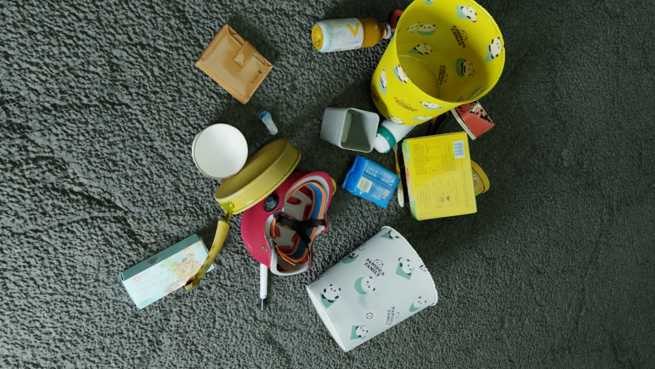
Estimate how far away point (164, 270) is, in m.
0.961
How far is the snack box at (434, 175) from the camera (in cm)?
120.7
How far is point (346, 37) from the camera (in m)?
1.029
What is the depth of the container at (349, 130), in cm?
108.2
